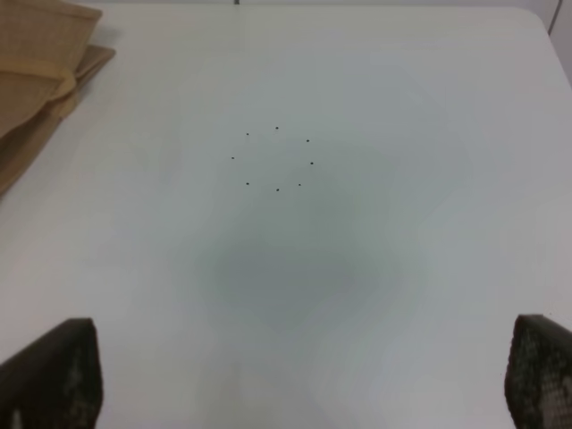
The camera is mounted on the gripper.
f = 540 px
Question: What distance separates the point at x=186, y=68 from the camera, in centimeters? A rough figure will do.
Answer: About 61 cm

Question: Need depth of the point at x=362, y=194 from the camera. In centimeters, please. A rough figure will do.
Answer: About 49 cm

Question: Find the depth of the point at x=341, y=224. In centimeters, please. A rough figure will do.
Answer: About 47 cm

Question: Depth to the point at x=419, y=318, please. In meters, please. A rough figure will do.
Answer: About 0.41 m

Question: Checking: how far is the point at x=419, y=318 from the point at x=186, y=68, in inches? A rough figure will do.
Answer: About 15 in

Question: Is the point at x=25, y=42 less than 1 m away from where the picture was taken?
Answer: Yes

